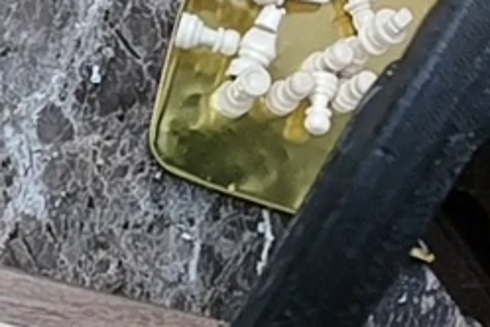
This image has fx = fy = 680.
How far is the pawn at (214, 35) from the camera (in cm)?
29.0
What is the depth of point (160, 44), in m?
0.29
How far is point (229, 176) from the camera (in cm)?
29.5
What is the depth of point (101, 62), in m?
0.28
